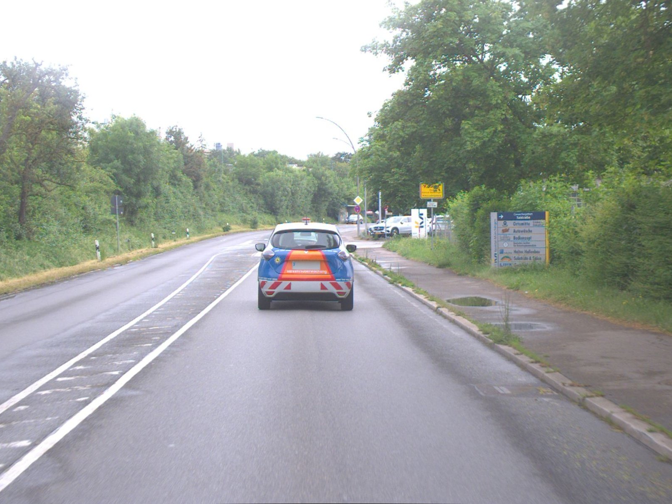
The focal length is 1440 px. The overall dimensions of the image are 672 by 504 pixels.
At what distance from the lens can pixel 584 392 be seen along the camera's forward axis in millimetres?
12701

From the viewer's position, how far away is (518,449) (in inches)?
385

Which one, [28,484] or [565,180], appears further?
[565,180]

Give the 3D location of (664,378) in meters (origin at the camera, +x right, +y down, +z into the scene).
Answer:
(3.05, 1.17, 13.41)

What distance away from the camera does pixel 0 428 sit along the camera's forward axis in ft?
34.5

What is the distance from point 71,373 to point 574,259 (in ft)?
70.7

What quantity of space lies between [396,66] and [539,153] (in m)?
6.08

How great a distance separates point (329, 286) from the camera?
80.1 feet

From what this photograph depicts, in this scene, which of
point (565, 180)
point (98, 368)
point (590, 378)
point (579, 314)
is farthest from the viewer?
point (565, 180)

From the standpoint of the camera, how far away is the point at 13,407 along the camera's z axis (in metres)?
11.8

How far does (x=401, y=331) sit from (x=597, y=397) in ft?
26.9

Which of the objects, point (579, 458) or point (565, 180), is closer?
point (579, 458)

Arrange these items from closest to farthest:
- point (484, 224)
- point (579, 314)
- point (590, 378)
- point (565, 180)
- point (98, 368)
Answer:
point (590, 378) → point (98, 368) → point (579, 314) → point (565, 180) → point (484, 224)

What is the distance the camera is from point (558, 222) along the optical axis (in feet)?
113

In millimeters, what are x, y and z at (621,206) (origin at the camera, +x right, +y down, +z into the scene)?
(5624, -890, 28365)

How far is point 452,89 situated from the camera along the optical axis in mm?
41352

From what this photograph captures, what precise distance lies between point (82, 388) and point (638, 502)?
653 cm

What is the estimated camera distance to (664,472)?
895 cm

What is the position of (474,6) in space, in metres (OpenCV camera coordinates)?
(4.06, -7.14, 42.04)

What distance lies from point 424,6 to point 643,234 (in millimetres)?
18186

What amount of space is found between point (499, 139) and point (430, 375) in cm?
2670

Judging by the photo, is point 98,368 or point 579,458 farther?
point 98,368

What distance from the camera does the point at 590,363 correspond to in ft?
49.2
